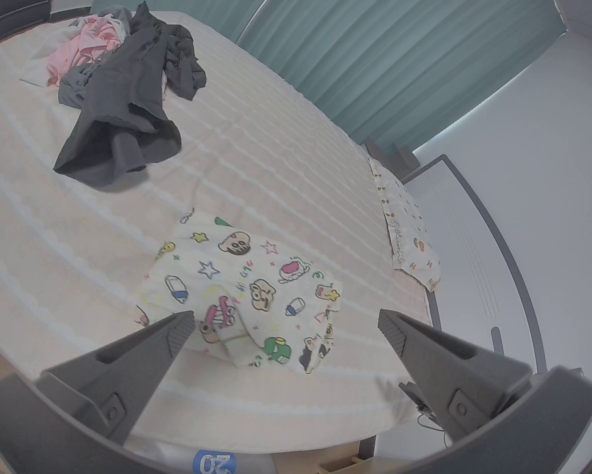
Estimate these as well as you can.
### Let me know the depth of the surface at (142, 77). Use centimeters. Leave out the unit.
22.9

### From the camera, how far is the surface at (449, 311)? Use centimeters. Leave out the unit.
80.4

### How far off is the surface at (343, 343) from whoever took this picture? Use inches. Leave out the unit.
15.5

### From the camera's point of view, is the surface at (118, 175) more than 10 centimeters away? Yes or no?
yes

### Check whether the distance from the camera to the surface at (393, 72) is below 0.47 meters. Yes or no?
no

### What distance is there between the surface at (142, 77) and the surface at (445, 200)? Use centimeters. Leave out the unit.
151.2

